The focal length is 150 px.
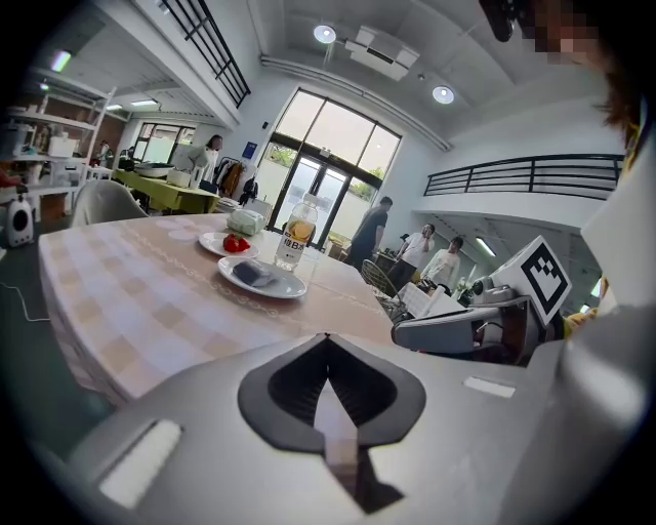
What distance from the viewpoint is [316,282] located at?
0.395 metres

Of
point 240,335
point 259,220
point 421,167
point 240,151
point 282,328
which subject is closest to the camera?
point 240,335

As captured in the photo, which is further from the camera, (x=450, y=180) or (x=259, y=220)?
(x=450, y=180)

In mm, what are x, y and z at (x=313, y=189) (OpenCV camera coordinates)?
(-401, -1948, 4018)

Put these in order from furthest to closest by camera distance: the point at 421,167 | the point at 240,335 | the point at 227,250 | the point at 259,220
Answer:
the point at 421,167 > the point at 259,220 > the point at 227,250 > the point at 240,335

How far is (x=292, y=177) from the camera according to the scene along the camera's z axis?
12.782 ft

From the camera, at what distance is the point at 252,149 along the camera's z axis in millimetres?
3244

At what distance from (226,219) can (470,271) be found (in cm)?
694.7

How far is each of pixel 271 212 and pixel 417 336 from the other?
4.424 metres

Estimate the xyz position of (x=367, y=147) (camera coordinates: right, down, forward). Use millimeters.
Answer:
(1120, -3192, 3736)

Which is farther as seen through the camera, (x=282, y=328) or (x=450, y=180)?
(x=450, y=180)

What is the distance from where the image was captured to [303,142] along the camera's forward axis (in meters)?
3.556

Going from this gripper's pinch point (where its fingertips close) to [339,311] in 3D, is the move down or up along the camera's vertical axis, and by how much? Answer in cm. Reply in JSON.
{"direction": "down", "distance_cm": 5.2}

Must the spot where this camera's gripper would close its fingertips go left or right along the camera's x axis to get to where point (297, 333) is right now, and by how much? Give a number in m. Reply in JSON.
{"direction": "left", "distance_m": 0.050}

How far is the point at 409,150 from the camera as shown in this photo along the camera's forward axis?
12.148 ft

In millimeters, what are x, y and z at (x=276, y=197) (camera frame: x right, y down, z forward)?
(-1415, -1727, 3974)

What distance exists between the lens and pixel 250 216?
0.490 m

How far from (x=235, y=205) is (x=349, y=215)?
9.467ft

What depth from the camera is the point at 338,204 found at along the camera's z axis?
413.6 cm

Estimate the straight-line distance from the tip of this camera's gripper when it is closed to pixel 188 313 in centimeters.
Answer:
17.4

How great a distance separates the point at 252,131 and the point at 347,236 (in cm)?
387.7

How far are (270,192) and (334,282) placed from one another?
4264 millimetres

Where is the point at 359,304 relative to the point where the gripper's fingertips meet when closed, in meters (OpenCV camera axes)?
(0.072, 0.059, 0.271)

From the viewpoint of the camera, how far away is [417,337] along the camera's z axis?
119 mm

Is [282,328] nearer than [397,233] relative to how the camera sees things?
Yes

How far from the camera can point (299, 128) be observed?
3434 mm

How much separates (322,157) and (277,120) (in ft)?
5.270
